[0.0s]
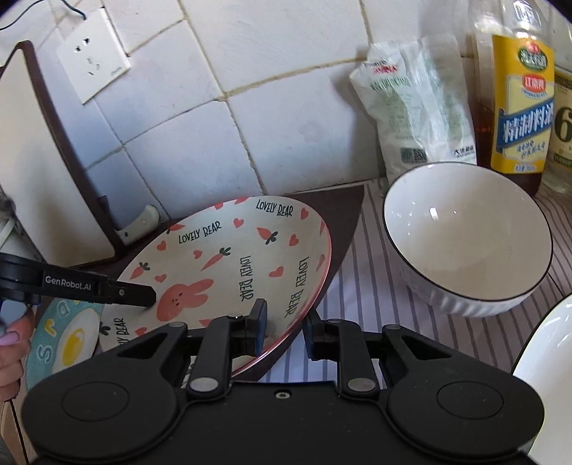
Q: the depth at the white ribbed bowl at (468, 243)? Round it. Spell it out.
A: sixteen centimetres
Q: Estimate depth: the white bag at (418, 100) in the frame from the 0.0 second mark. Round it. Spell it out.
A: eighteen centimetres
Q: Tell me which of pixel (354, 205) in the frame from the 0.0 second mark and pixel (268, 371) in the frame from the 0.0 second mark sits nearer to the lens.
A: pixel (268, 371) in the frame from the 0.0 second mark
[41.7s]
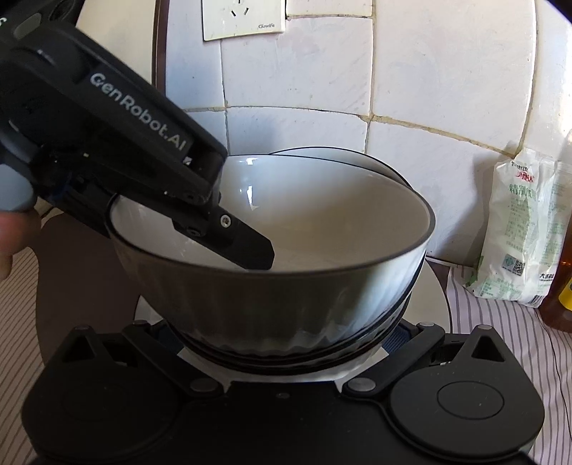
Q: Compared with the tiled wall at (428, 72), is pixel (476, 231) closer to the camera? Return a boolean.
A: false
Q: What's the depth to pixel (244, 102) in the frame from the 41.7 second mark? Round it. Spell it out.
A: twenty-four centimetres
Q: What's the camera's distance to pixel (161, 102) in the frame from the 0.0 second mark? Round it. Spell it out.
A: twenty-three centimetres
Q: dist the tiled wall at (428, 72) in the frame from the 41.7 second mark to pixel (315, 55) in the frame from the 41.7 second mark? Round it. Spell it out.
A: ten centimetres
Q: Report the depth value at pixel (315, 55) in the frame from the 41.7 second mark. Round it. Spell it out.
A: nineteen centimetres
